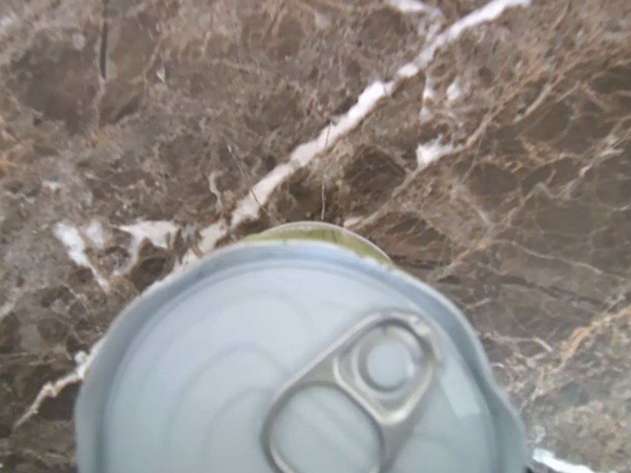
For this image, determine the depth of the lid located at (290,404). Answer: 0.055 metres
What's the horizontal offset of the lid located at (290,404) from the tool tip in this view? Answer: 0.001 metres left
